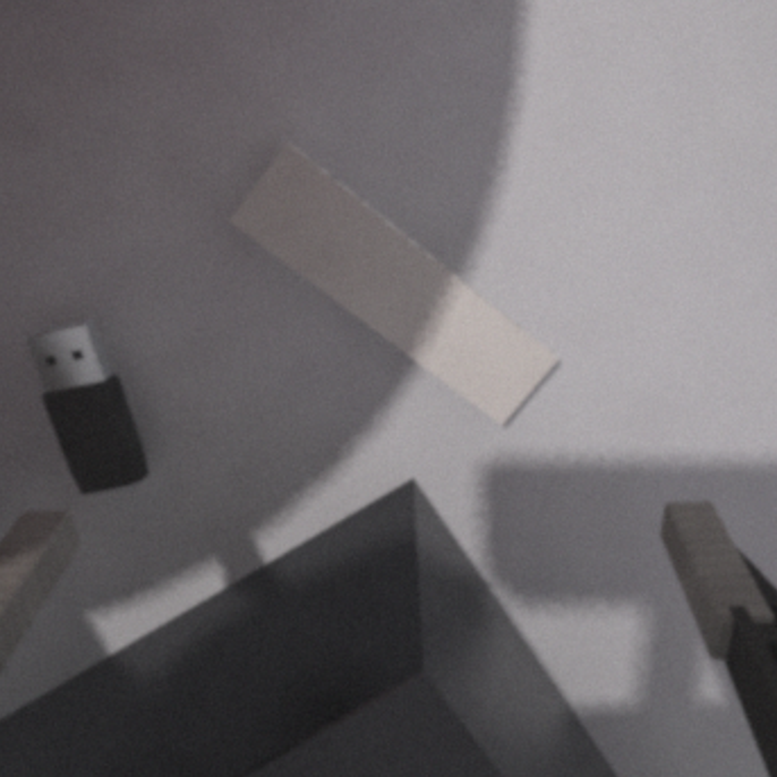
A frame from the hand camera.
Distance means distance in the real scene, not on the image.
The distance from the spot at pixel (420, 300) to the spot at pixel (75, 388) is 2.8 inches.
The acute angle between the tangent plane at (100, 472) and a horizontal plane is 2°.
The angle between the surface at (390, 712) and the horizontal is 1°.
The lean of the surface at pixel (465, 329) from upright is 90°.
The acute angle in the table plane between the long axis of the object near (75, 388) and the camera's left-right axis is 78°.
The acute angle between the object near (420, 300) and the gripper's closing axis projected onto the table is 39°.
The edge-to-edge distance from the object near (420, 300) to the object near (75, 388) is 1.4 inches.
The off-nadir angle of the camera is 18°.
